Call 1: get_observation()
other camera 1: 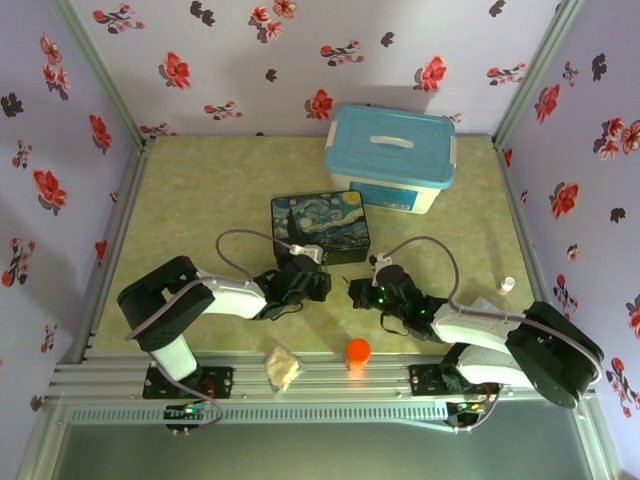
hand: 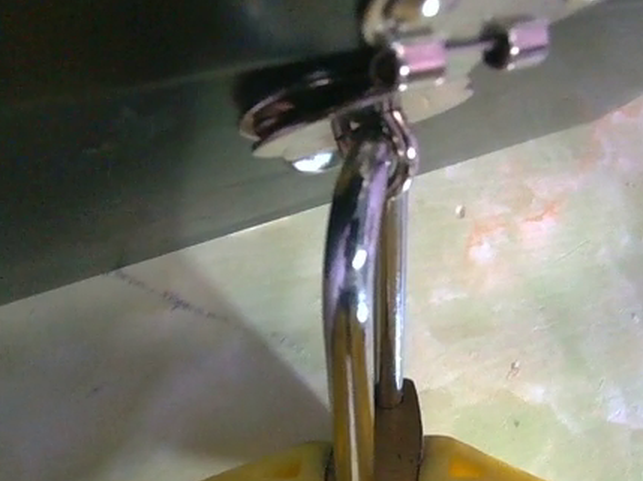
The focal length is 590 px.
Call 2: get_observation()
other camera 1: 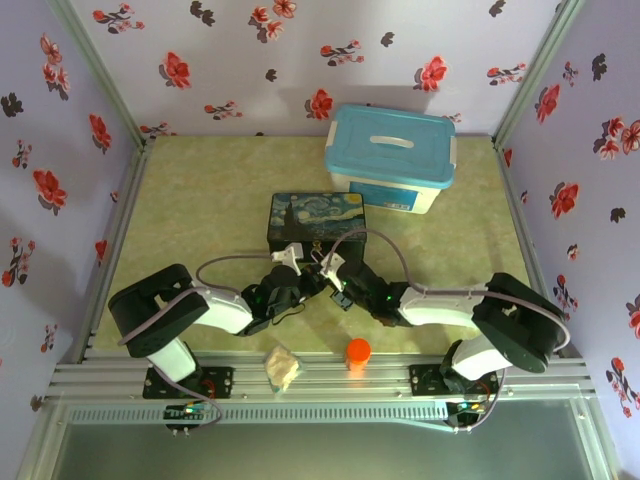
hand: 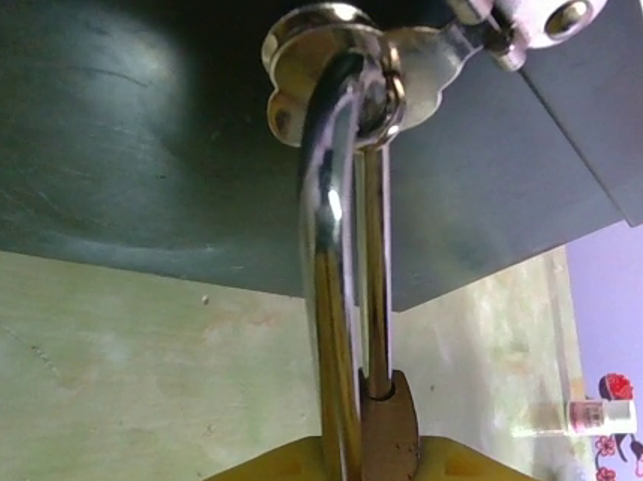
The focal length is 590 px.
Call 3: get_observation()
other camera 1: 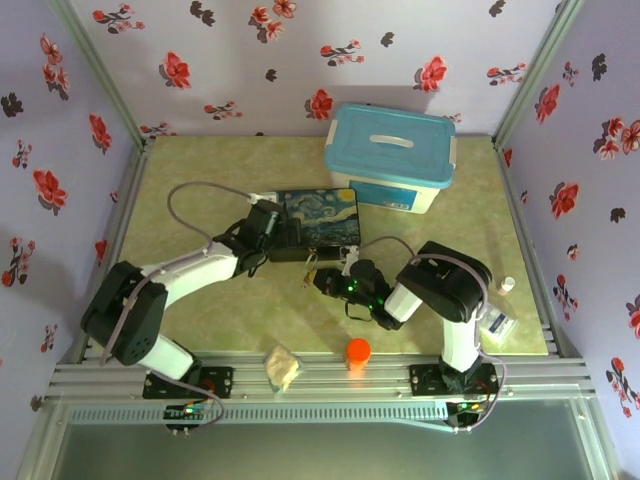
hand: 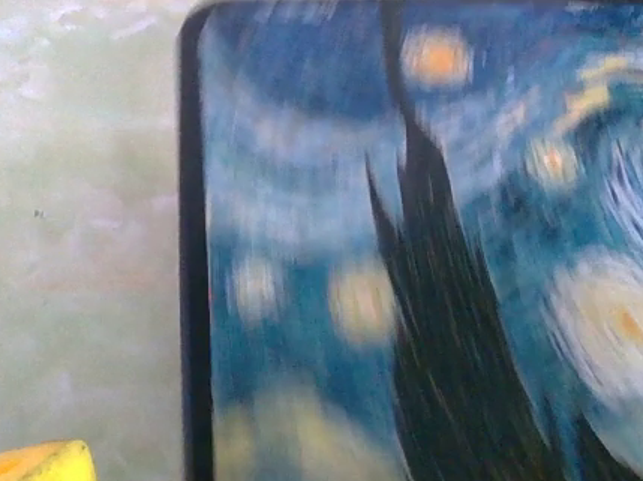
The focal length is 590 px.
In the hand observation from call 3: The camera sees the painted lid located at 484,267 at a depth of 4.7 inches.
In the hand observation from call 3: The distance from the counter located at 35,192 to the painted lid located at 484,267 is 6.5 inches.
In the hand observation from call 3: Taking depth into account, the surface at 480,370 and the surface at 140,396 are 4.7 inches apart.
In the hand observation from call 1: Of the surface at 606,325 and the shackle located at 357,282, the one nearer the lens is the shackle located at 357,282.
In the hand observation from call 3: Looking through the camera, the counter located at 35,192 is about 8.4 inches away.
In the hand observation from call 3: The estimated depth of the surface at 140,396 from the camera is 7.4 inches.
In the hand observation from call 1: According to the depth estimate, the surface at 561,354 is 5.1 inches from the camera.
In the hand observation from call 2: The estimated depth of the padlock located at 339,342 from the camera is 2.5 inches.
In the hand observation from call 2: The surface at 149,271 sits 6.0 inches from the camera.
